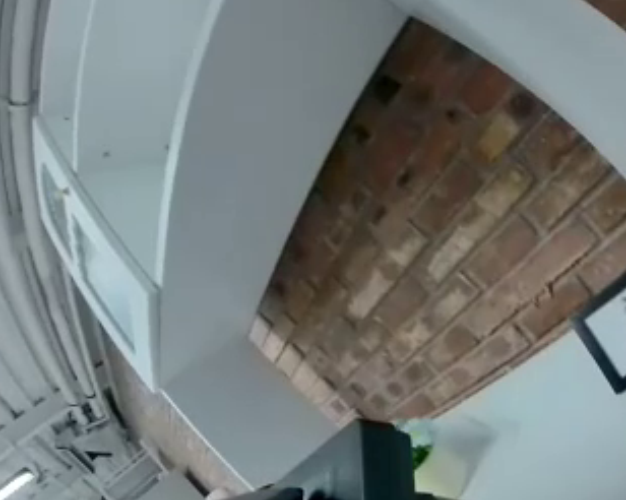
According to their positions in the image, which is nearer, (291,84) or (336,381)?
(291,84)

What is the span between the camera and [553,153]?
343 millimetres

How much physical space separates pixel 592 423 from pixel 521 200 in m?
0.31

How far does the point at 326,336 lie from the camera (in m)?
0.67

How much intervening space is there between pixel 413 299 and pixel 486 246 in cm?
15.9

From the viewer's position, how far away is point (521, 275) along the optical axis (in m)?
0.40

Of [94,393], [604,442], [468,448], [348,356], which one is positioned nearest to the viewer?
[604,442]

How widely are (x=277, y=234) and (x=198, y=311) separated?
7.48 inches

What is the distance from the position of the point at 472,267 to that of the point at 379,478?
0.43m

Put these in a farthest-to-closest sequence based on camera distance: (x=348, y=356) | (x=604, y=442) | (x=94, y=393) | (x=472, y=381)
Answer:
(x=94, y=393) → (x=348, y=356) → (x=472, y=381) → (x=604, y=442)

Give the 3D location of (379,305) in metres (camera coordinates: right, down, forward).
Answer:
(0.124, 0.103, 0.566)

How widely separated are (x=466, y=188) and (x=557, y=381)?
1.007ft

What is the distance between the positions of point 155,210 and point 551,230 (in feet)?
2.03

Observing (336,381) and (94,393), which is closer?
(336,381)

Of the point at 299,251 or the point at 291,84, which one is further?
the point at 299,251

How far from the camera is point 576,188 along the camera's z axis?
330 mm

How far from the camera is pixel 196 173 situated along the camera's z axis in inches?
13.15

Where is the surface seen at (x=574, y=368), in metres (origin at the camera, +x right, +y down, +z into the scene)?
(0.340, 0.135, 0.290)

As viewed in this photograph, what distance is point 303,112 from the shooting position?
1.276 feet

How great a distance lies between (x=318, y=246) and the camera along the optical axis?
24.64 inches

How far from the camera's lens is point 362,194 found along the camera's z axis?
0.54 meters

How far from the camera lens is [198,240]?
0.41 metres

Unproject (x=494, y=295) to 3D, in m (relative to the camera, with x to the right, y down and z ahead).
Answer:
(0.282, 0.059, 0.424)
